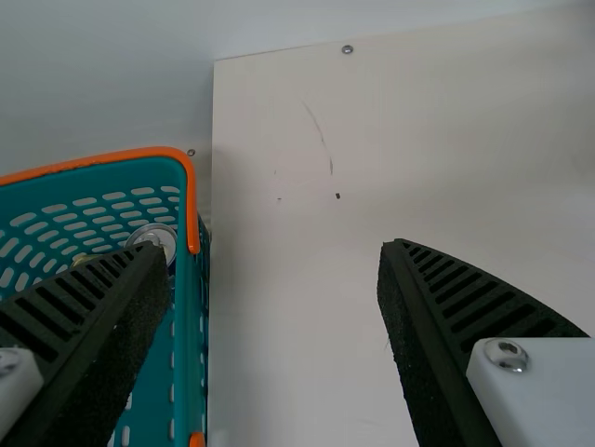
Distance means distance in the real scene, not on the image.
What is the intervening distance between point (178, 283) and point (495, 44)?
438 mm

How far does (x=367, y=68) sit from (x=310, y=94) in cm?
7.6

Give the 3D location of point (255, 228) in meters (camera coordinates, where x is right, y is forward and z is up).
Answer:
(-0.041, 0.352, -0.010)

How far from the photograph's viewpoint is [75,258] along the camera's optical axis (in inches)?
18.20

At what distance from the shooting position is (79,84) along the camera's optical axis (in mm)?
471

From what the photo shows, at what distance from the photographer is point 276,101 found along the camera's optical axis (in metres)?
0.421

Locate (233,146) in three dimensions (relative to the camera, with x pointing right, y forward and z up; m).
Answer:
(-0.070, 0.399, 0.078)

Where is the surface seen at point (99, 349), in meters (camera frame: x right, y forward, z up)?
(-0.042, 0.076, -0.028)

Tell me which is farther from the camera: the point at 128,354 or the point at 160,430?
the point at 160,430

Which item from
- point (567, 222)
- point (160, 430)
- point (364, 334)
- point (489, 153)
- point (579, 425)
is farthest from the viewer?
point (160, 430)

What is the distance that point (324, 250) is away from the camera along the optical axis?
33.4cm

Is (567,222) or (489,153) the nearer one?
(567,222)

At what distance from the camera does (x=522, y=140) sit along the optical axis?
1.190 ft

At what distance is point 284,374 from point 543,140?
33.5 cm

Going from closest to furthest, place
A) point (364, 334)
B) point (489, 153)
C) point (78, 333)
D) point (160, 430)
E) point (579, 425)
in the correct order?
point (579, 425) → point (78, 333) → point (364, 334) → point (489, 153) → point (160, 430)

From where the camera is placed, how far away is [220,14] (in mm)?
410

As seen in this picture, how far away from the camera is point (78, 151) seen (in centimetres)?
58.2

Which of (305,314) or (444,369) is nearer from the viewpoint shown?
(444,369)

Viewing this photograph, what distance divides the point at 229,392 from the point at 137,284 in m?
0.227

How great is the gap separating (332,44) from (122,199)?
31.3cm

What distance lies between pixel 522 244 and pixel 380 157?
0.151 meters

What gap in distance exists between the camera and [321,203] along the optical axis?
35.5 cm

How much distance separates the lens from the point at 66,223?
0.418m
